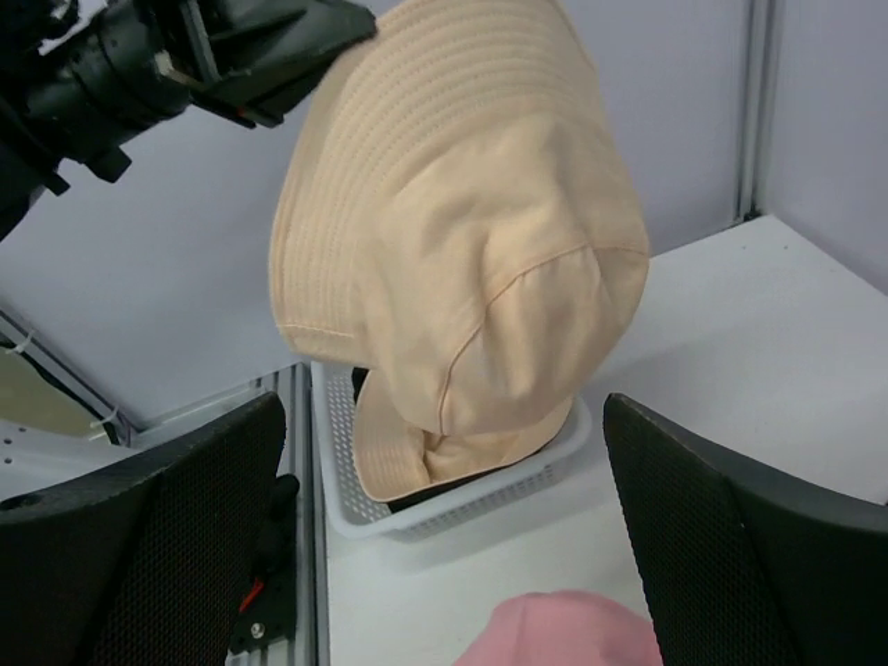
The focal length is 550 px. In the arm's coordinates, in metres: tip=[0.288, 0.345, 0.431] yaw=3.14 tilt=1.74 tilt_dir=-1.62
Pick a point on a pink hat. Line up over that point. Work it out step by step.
Pink hat: pixel (565, 627)
Spot straight below the gripper: (544, 643)
Offset right in the image: about 0.012 m
Offset up in the image: about 0.006 m
Image right, in the arm's axes = (cos(yaw), sin(yaw)) = (cos(3.14), sin(3.14)) = (-1.000, 0.002)
Image up, in the arm's axes = (-sin(yaw), cos(yaw)) = (-0.002, -1.000)
Move = offset right * image right + offset up * image up = 0.012 * (-1.000, 0.002) + 0.006 * (-0.002, -1.000) = (-0.012, -0.006) m
Target = tip + move = (0.288, 0.345) + (-0.012, -0.006) = (0.276, 0.339) m
Length of the move = sqrt((-0.012)^2 + (-0.006)^2) = 0.013 m
Lined up before the move (within 0.02 m)? 0.013 < 0.02, so yes
